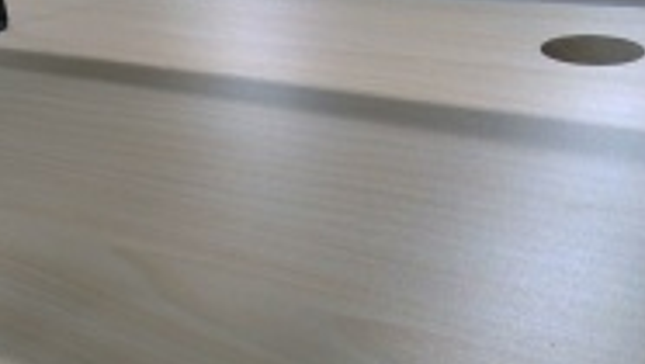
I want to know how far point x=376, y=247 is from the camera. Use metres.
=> 0.291 m.
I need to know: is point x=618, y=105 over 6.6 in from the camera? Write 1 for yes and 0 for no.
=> 1
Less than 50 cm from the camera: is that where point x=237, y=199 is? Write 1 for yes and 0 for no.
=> 1
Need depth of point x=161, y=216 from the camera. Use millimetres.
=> 312 mm.
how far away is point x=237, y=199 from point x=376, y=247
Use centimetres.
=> 6.9 cm.
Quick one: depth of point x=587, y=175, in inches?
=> 13.2 in.
